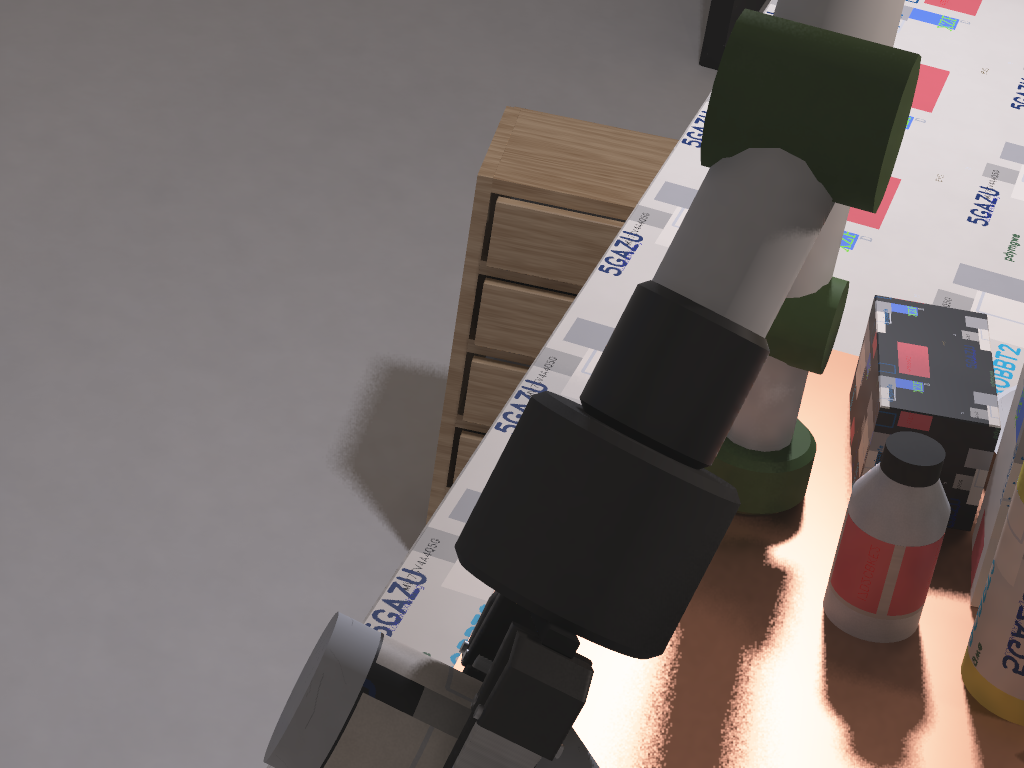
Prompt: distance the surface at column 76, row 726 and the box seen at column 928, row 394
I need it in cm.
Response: about 127 cm

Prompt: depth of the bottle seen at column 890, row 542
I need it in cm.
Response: about 121 cm

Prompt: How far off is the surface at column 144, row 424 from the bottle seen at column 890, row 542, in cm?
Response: about 171 cm

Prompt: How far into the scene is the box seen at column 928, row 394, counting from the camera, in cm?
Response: about 132 cm

